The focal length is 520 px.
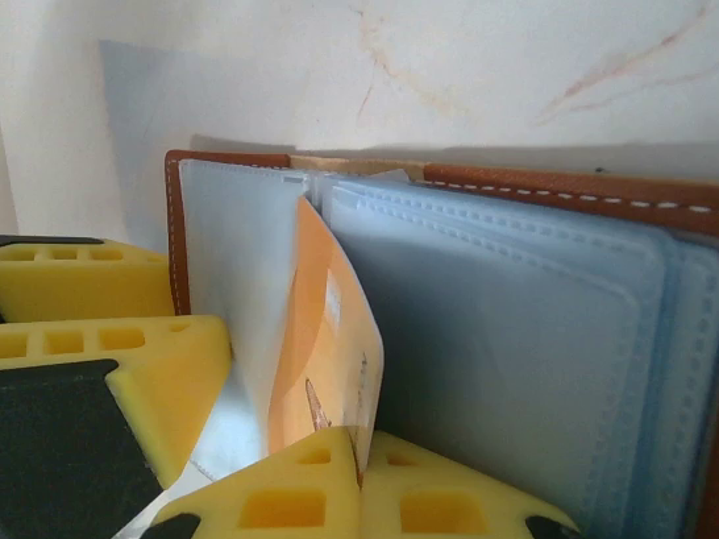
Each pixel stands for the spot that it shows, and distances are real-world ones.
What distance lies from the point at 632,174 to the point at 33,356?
0.115m

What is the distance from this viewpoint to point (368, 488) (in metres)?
0.071

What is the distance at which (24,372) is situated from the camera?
0.103 metres

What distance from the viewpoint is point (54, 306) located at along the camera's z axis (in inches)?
5.98

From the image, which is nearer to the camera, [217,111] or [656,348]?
[656,348]

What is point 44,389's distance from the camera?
0.334 ft

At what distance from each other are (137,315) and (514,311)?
131 millimetres

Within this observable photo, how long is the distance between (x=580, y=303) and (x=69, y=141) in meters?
0.318

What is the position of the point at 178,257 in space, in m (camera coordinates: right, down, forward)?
(-0.055, -0.004, 0.157)

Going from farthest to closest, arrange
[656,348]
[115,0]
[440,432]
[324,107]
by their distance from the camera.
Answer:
[115,0] > [324,107] > [440,432] > [656,348]

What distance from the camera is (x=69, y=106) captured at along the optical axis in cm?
28.6

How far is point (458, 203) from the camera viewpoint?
0.247 feet

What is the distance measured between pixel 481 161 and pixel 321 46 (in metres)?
0.047

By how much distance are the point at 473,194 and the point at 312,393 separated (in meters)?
0.053

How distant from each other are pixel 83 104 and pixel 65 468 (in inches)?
8.31

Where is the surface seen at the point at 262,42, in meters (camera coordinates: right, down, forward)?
(-0.023, -0.053, 0.122)

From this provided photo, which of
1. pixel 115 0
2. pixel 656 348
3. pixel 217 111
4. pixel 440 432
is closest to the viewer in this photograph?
pixel 656 348

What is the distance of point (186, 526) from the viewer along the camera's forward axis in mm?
61

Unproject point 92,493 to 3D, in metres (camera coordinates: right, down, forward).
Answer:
(-0.060, 0.050, 0.114)

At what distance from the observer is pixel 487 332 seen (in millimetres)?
75

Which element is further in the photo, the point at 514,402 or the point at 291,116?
the point at 291,116

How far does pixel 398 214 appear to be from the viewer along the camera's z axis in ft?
0.277
